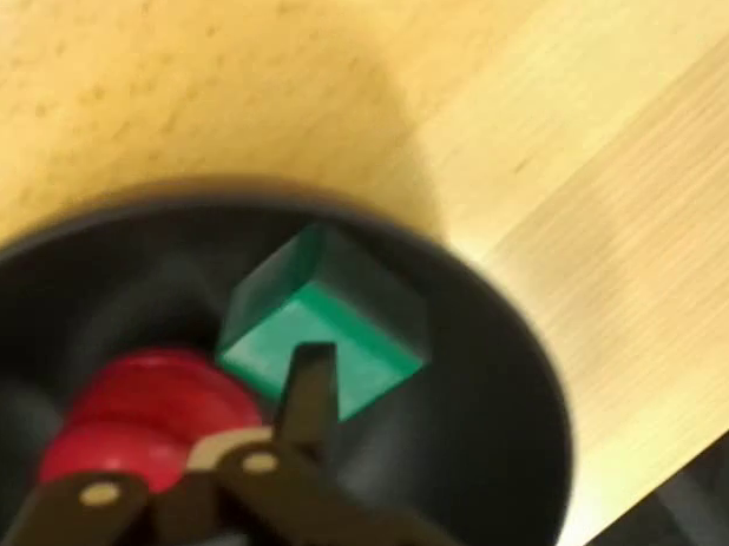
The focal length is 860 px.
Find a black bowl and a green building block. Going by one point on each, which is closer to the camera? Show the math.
Black bowl: pixel (490, 405), depth ≈ 23.0 cm
Green building block: pixel (295, 323), depth ≈ 19.9 cm
Compare the depths: 19.9 < 23.0
Closer to the camera: green building block
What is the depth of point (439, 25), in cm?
21.5
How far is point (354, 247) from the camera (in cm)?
21.6
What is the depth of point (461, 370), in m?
0.23
